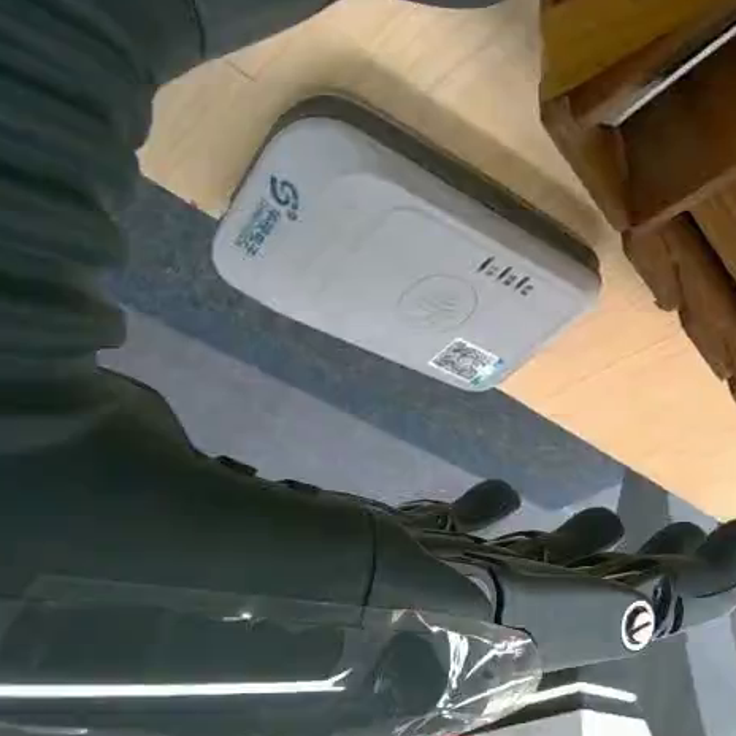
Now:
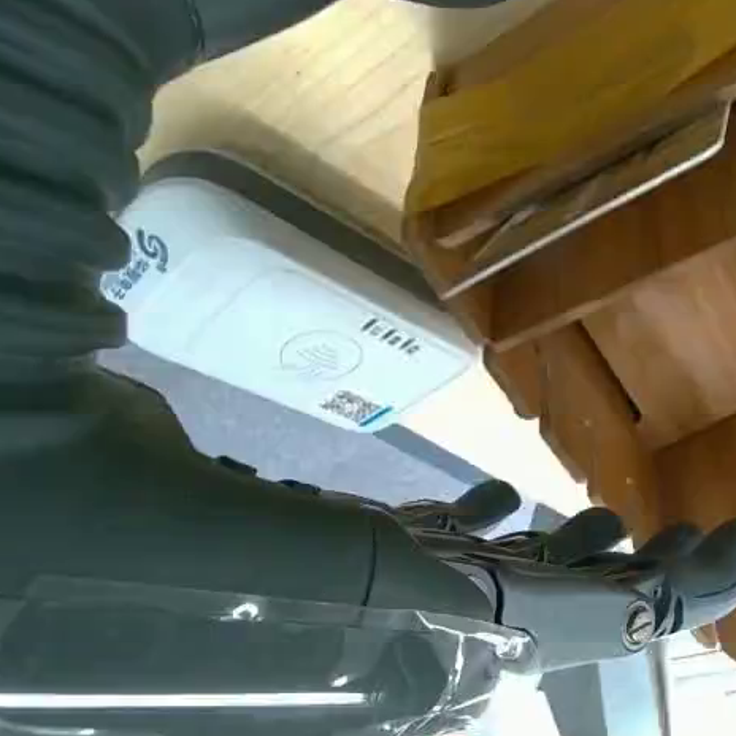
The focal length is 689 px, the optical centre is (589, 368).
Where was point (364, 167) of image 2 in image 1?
[476, 102]
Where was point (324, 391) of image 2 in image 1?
[439, 344]
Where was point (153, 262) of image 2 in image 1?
[284, 210]
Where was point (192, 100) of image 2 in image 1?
[316, 45]
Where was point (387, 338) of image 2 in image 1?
[503, 278]
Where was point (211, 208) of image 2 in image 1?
[338, 149]
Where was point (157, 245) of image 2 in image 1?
[289, 191]
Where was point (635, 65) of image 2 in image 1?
out of view
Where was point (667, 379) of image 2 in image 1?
out of view
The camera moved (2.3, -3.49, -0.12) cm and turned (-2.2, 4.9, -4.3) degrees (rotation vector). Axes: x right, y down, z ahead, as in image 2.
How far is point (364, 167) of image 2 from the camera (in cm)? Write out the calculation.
In image 1: (476, 102)
Lens distortion: small
Without the rotation = (476, 102) rotated by (2.2, -4.9, 4.3) degrees = (434, 56)
Disparity in y = 56 − 167 = -111 px
Pixels from centre = 56 − 368 = -312 px
Depth = (focal length × move down − pixels from centre × move ahead) / disparity = (689 × (-3.49) − (-312) × (-0.12)) / (-111) = (-2404.61 − 37.44) / (-111) = -2442.05 / (-111) = 22.0 cm
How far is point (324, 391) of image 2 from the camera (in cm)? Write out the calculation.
In image 1: (439, 344)
Lens distortion: small
Without the rotation = (439, 344) rotated by (2.2, -4.9, 4.3) degrees = (379, 303)
Disparity in y = 303 − 391 = -88 px
Pixels from centre = 303 − 368 = -65 px
Depth = (focal length × move down − pixels from centre × move ahead) / disparity = (689 × (-3.49) − (-65) × (-0.12)) / (-88) = (-2404.61 − 7.8) / (-88) = -2412.41 / (-88) = 27.4 cm
